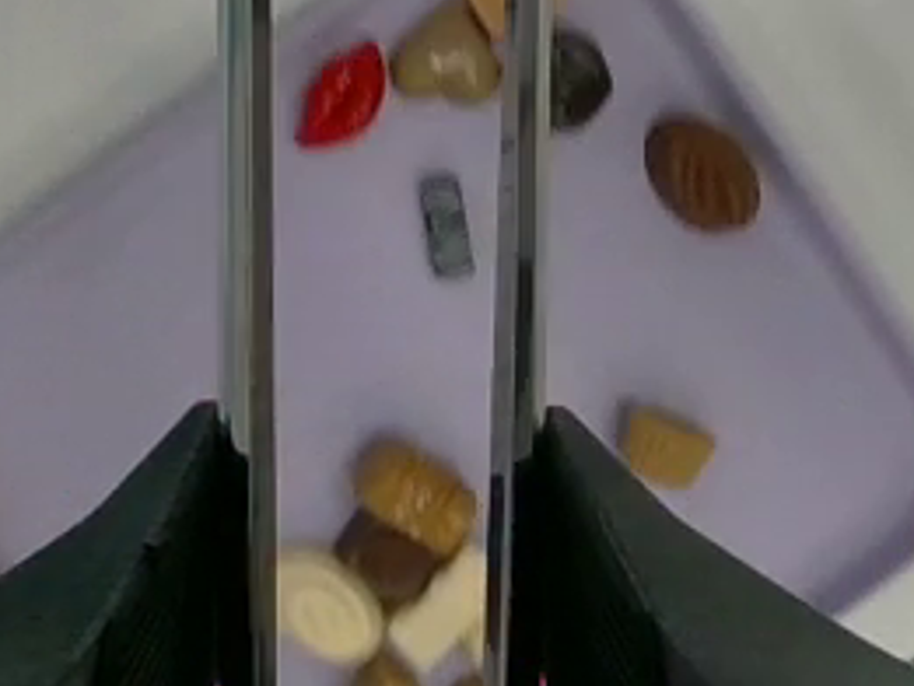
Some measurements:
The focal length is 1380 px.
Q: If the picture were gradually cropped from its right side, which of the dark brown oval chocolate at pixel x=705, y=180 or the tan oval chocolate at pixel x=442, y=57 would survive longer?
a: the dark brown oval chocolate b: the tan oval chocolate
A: b
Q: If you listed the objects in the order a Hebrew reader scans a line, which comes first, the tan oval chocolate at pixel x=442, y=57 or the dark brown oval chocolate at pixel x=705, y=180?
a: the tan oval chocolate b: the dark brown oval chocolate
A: b
